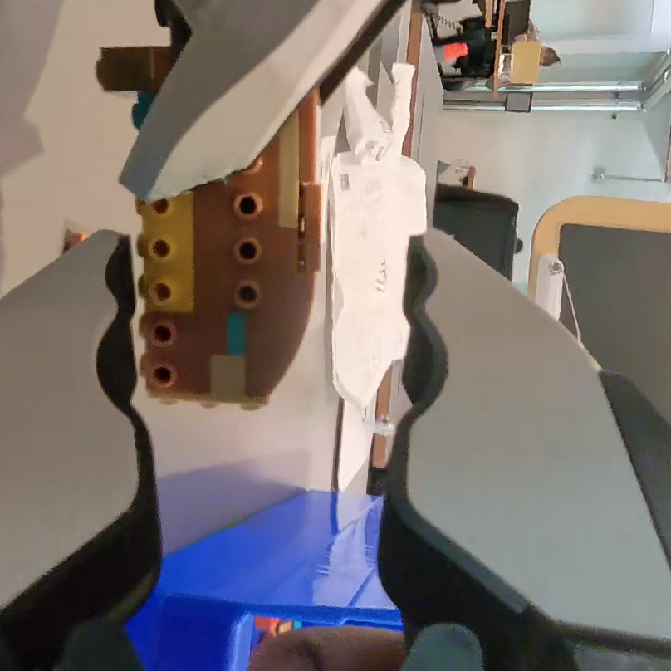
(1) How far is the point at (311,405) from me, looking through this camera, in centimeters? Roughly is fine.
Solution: 46 cm.
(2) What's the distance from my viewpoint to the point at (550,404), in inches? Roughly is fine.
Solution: 4 in.
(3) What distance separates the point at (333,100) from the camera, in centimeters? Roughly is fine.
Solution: 42 cm.
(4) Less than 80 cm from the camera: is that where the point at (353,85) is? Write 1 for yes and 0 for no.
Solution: 1
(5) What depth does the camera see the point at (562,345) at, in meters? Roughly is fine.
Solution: 0.10 m.
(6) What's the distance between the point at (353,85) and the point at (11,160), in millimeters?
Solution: 343 mm.
